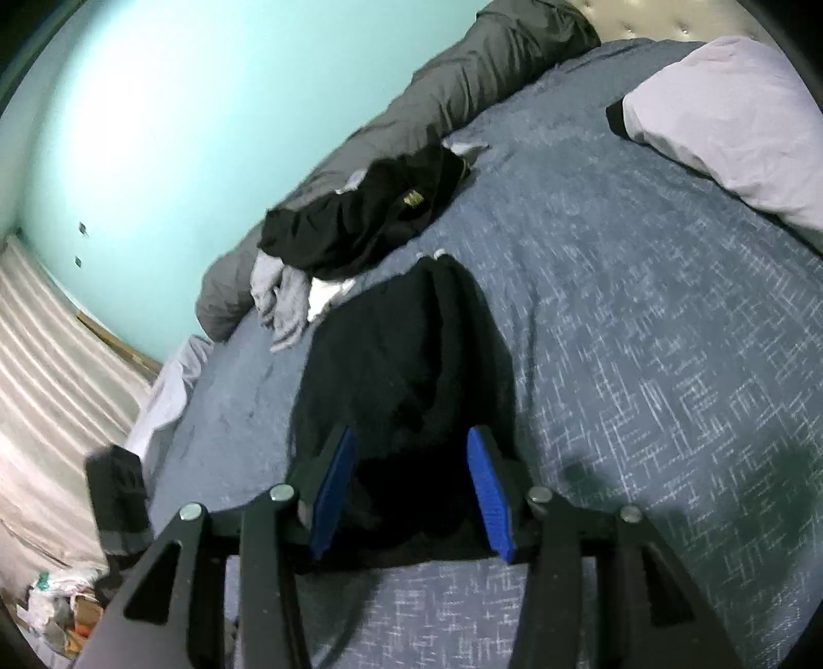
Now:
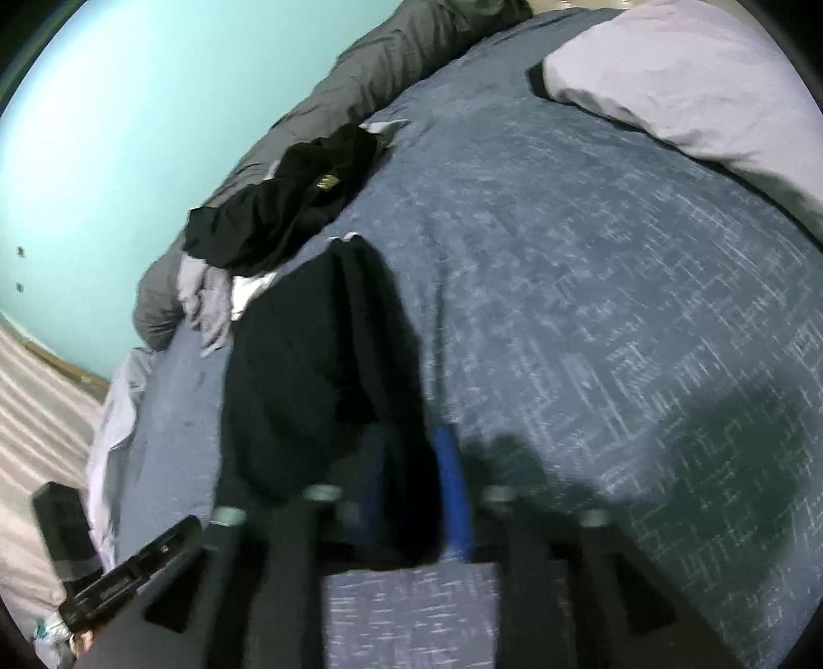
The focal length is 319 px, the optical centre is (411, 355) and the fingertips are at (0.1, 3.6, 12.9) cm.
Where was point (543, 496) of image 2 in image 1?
[615, 499]
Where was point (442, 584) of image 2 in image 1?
[515, 578]
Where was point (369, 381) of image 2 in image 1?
[453, 391]
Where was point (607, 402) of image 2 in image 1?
[675, 422]
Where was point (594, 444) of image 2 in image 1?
[662, 457]
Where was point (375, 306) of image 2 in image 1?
[466, 323]
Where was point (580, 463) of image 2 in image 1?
[650, 473]
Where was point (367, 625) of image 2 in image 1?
[434, 616]
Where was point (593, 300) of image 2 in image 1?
[666, 335]
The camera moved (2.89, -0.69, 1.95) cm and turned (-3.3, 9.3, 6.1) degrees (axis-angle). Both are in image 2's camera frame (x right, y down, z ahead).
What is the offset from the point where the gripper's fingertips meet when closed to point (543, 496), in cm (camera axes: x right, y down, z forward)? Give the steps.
In image 1: (615, 499)
Lens distortion: too large to triangulate
Depth by eye ≈ 11.5 cm
Right of the camera ≈ 5.5 cm
Down from the camera ≈ 5.9 cm
Offset = (right, down, depth) - fingertips = (5.5, 5.9, 11.5) - (0.1, 3.6, 12.9) = (5.4, 2.3, -1.4) cm
Between the fingers? no
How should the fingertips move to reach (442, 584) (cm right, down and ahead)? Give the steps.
In image 1: (515, 578)
Lens distortion: large, but it mostly cancels out here
Without the rotation = (515, 578) rotated by (3.3, -9.3, -6.1) degrees = (478, 535)
Parallax in y = 535 - 584 = -49 px
Pixels from centre = 535 - 355 = 180 px
Depth = (focal length × move down - pixels from centre × move ahead) / parallax = (319 × (-0.69) - 180 × 1.95) / (-49) = (-220.11 - 351) / (-49) = -571.11 / (-49) = 11.7 cm
Right of the camera ≈ 1.4 cm
Down from the camera ≈ 10.4 cm
Offset = (right, down, depth) - fingertips = (1.4, 10.4, 11.7) - (0.1, 3.6, 12.9) = (1.3, 6.8, -1.2) cm
Between the fingers? no
